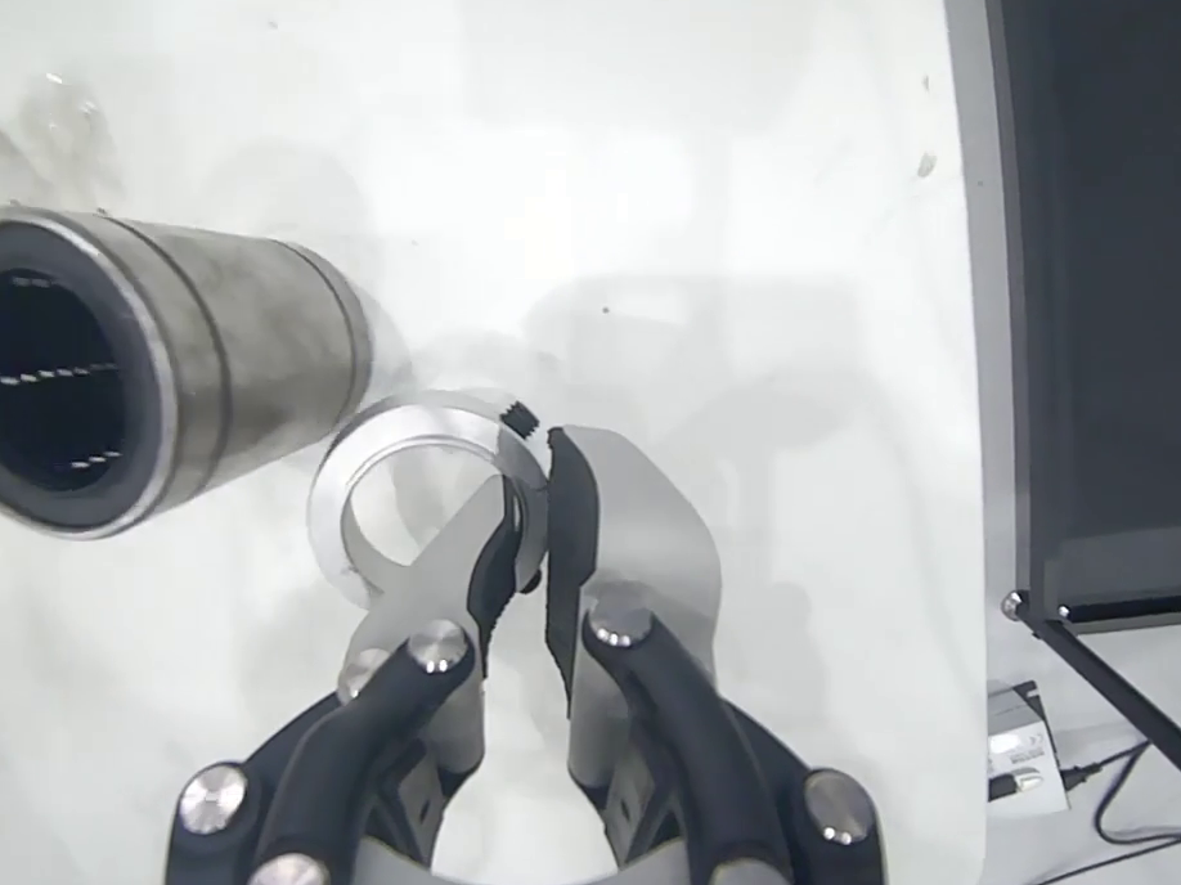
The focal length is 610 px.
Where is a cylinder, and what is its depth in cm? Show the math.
Position in the image: (66, 337)
Endpoints: (115, 532), (160, 225)
Span in pixels = sqrt((160 - 115)^2 + (532 - 225)^2) = 310 px
Real span ≈ 5.0 cm
Distance = focal length * real span / span in pixels = 610 * 5.0 / 310 = 9.8 cm
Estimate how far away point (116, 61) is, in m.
0.14
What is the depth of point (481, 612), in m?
0.10
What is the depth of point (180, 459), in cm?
9.6
